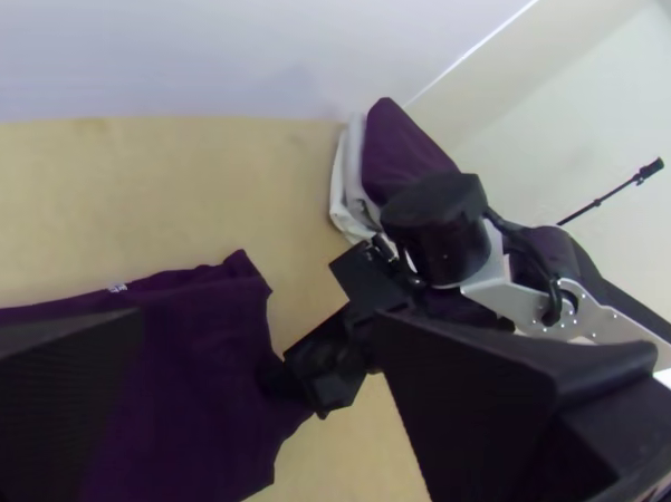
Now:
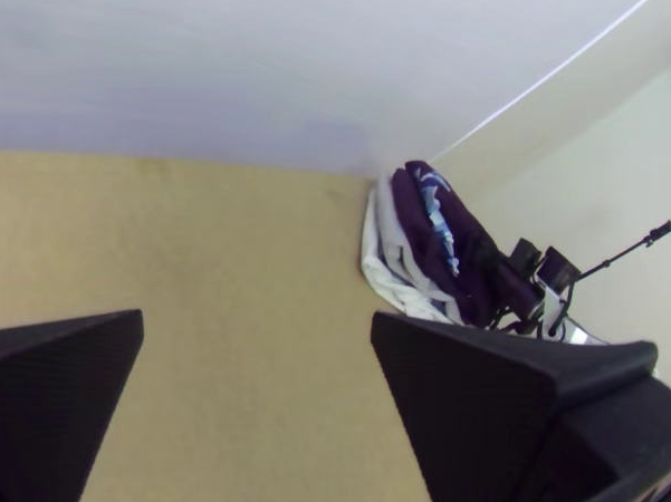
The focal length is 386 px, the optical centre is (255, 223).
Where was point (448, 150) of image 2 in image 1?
[422, 92]
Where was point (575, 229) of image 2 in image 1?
[562, 169]
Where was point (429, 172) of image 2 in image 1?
[398, 114]
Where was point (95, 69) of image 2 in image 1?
[27, 37]
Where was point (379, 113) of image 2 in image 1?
[341, 55]
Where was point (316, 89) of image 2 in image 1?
[268, 33]
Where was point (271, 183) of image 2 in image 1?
[225, 134]
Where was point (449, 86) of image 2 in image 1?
[415, 23]
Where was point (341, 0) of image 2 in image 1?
out of view
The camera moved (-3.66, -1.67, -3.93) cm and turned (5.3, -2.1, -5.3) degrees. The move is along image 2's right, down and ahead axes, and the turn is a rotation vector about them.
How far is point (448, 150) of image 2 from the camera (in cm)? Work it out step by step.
Same point in image 1: (422, 92)
Lens distortion: too large to triangulate
Depth by eye ≈ 105.6 cm
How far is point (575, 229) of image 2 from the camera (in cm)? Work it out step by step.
Same point in image 1: (562, 169)
Lens distortion: too large to triangulate
Depth by eye ≈ 142.0 cm
